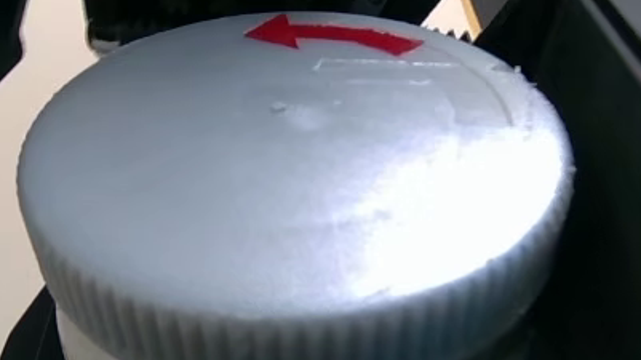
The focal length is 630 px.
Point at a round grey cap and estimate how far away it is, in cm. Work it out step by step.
Pixel: (299, 205)
Edge pixels: (21, 206), (566, 206)
Size in pixels = 566 - 21 = 545 px
Physical size ≈ 6.5 cm
Distance from the camera = focal length × physical size / size in pixels = 630 × 6.5 / 545 = 7.5 cm
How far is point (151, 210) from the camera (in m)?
0.07
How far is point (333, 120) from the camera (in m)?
0.09
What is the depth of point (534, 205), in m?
0.07
